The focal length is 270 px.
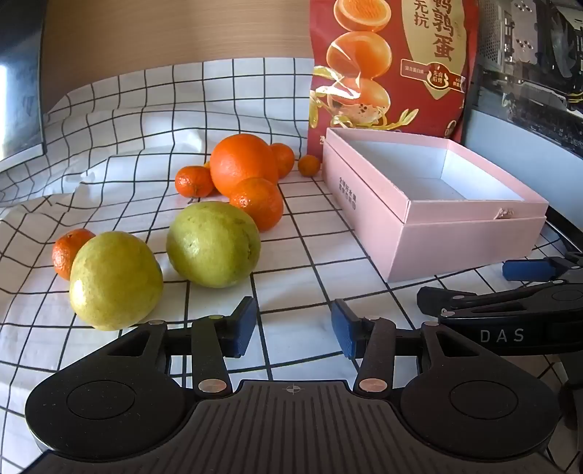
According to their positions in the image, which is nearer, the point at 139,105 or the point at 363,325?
the point at 363,325

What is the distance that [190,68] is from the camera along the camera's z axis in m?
0.334

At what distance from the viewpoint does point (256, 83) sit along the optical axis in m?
0.369

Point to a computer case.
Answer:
(528,73)

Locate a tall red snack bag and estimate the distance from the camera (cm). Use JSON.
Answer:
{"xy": [394, 66], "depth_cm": 29.0}

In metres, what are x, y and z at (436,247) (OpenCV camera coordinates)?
(0.109, 0.005, 0.185)

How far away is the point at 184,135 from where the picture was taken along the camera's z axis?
32.6cm

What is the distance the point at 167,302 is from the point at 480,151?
48.0cm

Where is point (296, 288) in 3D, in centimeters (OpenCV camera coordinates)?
(0.3, 3.4, 18.9)

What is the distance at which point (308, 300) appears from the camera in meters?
0.180

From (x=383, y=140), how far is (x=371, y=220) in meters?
0.177

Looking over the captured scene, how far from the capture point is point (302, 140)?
39.6 cm

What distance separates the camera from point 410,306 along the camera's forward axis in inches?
6.84

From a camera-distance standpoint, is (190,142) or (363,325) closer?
(363,325)

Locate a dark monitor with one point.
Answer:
[18, 91]

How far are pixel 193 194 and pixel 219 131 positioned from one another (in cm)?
11.7

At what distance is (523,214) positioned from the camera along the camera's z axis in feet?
0.608

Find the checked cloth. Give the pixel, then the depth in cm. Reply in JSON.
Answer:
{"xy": [164, 120], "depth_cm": 32.0}

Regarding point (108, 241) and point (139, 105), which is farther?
point (139, 105)

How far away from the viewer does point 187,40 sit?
0.309 metres

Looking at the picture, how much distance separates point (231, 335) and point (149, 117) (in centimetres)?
34.8
